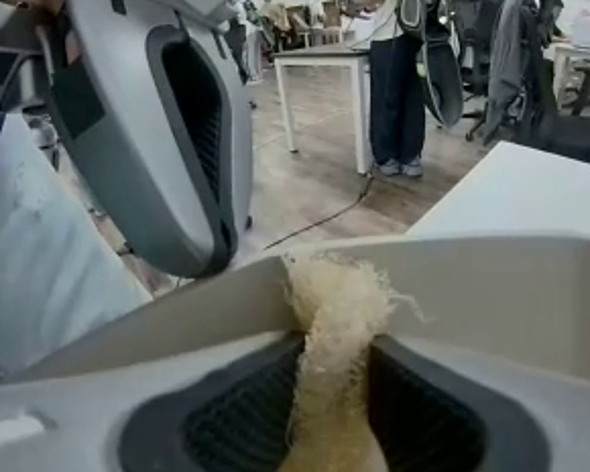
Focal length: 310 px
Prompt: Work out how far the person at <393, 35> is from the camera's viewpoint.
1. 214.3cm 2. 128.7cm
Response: 2.

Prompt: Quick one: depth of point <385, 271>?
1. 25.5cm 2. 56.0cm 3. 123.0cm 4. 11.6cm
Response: 4.

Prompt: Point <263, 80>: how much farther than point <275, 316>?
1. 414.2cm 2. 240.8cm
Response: 1.

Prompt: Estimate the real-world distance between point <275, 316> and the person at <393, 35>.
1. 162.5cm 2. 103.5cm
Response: 1.

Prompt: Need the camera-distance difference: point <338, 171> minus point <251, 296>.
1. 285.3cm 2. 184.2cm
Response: 2.

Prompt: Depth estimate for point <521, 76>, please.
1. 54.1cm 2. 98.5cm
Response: 2.

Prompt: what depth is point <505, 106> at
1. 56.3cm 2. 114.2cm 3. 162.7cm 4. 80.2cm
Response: 2.

